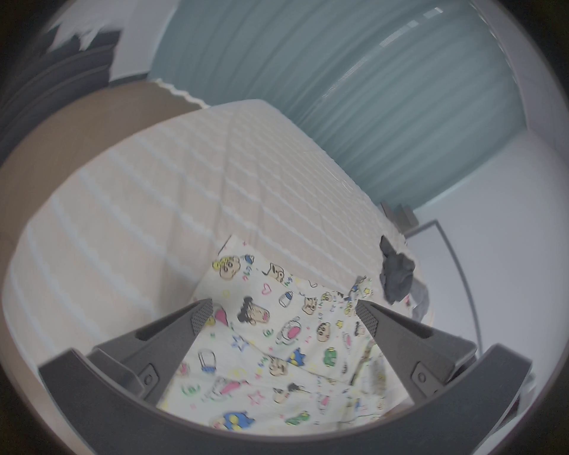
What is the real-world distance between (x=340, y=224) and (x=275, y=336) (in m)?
0.501

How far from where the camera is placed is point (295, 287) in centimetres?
32.2

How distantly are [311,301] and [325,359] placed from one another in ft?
0.469

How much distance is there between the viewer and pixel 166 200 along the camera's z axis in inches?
9.54

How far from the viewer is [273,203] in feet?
1.395

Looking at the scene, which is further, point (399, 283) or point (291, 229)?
point (399, 283)

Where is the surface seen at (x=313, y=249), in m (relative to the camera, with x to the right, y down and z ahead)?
(0.084, 0.063, 0.435)

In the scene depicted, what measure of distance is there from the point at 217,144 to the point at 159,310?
0.429 meters

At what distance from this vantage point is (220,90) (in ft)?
3.289

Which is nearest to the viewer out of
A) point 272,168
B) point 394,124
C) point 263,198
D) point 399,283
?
point 263,198

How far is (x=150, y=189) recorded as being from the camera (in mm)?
229

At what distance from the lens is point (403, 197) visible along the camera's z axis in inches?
60.36

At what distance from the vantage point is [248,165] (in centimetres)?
43.8

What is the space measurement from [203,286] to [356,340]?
0.431 metres

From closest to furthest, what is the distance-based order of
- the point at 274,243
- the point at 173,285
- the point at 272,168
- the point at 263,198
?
the point at 173,285
the point at 274,243
the point at 263,198
the point at 272,168

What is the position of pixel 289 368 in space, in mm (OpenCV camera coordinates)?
(9, 243, 206)

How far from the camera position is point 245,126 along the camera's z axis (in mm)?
545

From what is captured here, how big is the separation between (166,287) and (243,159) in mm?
393

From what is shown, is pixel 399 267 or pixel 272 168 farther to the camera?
pixel 399 267

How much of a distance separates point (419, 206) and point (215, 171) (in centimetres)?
222.3

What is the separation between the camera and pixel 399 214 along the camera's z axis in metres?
1.621

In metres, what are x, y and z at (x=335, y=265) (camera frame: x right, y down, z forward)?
(0.158, 0.120, 0.460)

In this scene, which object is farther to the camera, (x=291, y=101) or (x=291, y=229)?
(x=291, y=101)
